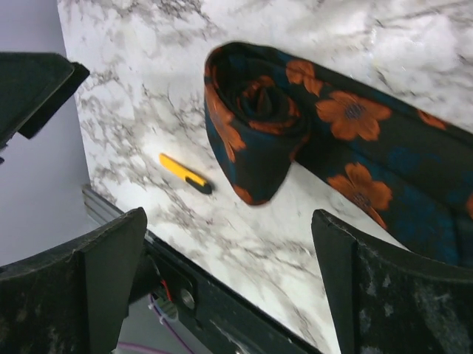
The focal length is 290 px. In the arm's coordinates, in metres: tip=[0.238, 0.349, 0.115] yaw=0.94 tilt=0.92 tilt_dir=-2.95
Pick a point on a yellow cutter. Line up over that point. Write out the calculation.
Yellow cutter: at (185, 173)
Spot straight below the gripper: (320, 177)
Offset right in the image ~ -0.164 m
Offset up in the image ~ -0.026 m
Image right, in the arm's axes = (cos(yaw), sin(yaw)) = (cos(0.94), sin(0.94)) = (0.590, 0.808)
Image up, in the arm's axes = (-sin(yaw), cos(yaw)) = (-0.808, 0.590)
Move = offset right * image right + offset up * image up = -0.164 * (0.590, 0.808) + (-0.026) * (-0.808, 0.590) = (-0.076, -0.148) m
Goal = tip + move = (0.238, 0.349) + (-0.076, -0.148) = (0.162, 0.201) m
Distance to move = sqrt((-0.076)**2 + (-0.148)**2) = 0.166 m
Already lined up (within 0.02 m)? 0.166 >= 0.02, so no
